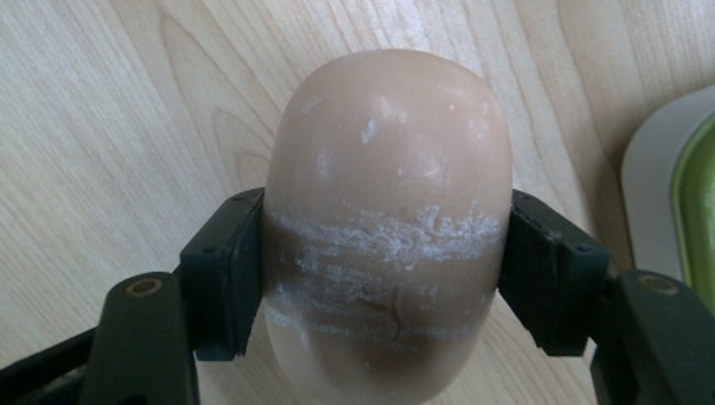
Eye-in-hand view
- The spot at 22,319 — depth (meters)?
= 0.129
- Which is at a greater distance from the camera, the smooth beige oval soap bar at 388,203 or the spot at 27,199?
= spot at 27,199
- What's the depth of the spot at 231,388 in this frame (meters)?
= 0.140
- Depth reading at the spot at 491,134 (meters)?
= 0.075
